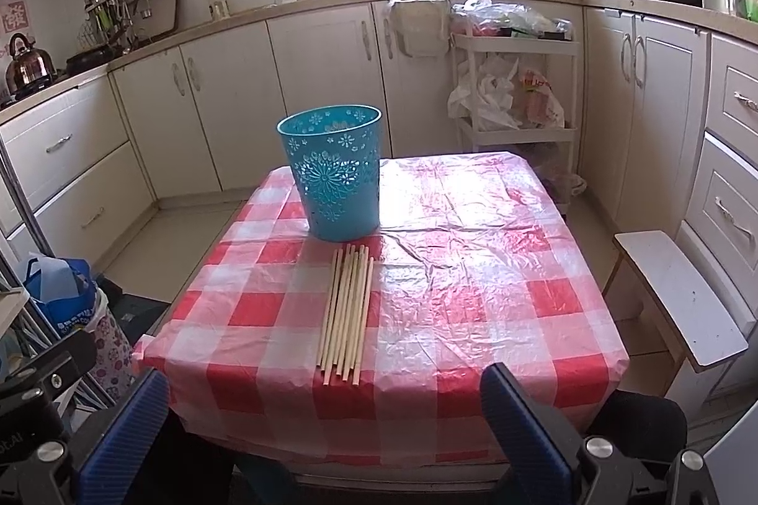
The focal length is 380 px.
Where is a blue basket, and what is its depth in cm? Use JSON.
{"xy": [330, 144], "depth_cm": 42.2}
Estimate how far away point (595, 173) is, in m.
1.066
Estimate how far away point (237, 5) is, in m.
1.515
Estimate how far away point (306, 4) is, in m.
1.076
